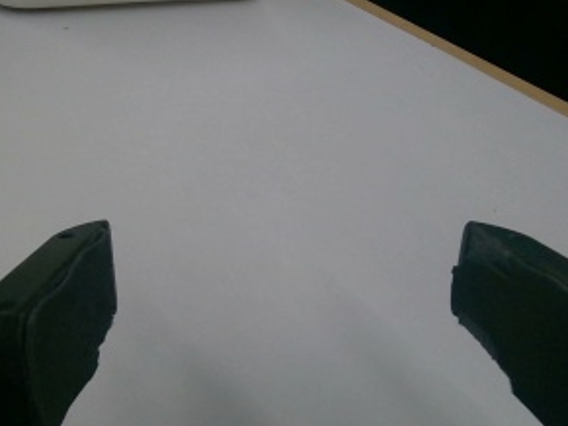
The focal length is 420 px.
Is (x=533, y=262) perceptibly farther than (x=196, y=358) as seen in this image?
No

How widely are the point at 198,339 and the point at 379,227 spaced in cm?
10.6

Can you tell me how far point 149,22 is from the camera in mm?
310

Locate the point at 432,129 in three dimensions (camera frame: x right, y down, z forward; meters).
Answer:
(0.098, -0.055, 0.292)

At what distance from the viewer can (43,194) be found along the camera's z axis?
17.0 cm

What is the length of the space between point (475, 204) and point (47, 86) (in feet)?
0.805

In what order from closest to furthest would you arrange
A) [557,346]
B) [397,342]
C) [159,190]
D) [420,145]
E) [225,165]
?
[557,346]
[397,342]
[159,190]
[225,165]
[420,145]

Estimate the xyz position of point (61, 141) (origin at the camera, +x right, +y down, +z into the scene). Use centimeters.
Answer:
(-10.8, -3.5, 19.6)

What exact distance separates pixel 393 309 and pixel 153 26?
0.262 m

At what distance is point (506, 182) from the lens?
266 mm

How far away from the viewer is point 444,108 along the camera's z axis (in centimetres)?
31.9

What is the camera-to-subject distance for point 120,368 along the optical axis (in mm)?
129

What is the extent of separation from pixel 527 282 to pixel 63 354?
0.082m

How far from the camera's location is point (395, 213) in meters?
0.219

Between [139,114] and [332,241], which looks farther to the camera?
[139,114]

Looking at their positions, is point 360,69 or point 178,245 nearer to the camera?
point 178,245

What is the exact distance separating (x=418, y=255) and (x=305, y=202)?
58 millimetres

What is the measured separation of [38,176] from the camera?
0.176m

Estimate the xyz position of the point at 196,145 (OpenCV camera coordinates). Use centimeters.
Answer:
(-4.6, -3.5, 21.9)

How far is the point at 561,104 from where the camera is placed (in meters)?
0.434

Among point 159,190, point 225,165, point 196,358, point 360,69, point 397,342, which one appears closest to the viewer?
point 196,358

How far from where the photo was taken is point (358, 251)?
0.635ft

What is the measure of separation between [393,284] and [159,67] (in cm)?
19.6
